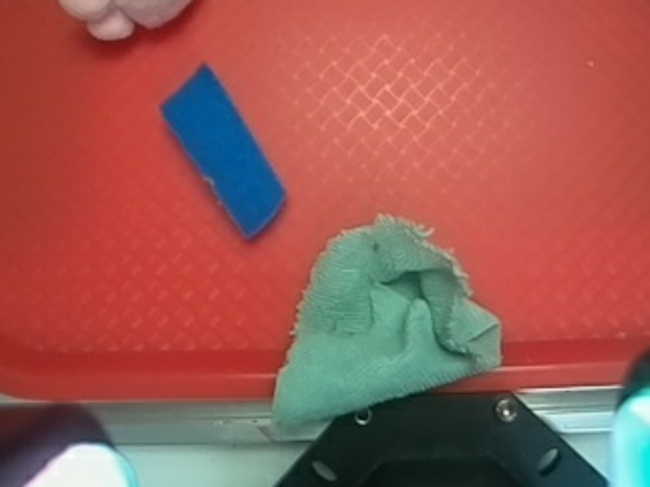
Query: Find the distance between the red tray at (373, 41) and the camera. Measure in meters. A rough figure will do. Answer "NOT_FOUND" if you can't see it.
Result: 0.29 m
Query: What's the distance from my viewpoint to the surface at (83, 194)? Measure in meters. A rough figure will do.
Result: 0.29 m
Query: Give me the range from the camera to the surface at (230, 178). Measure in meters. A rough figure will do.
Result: 0.27 m
